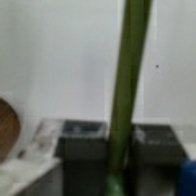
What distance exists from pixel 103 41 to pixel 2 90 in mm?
139

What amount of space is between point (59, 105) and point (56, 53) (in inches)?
2.59

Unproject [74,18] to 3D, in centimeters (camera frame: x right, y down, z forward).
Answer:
(-3.6, -9.9, 28.2)

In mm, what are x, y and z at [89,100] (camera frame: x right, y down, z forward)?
(-22, -7, 314)

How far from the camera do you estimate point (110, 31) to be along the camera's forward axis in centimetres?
28.7

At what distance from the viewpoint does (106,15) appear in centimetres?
28.1

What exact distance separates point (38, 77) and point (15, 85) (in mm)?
31

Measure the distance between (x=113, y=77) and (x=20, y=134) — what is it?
145 millimetres

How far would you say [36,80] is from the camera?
306 millimetres

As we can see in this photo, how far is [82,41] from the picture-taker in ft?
0.95

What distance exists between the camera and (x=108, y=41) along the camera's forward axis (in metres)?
0.29

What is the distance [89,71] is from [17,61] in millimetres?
86

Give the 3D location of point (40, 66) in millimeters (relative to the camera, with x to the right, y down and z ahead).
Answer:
(-80, -48, 300)

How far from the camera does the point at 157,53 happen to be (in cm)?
29.5

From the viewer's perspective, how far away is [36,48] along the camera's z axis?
0.29 m

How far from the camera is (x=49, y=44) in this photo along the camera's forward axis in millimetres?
292

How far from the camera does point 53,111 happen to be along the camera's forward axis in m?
0.32

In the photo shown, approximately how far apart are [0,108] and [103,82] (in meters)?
0.13
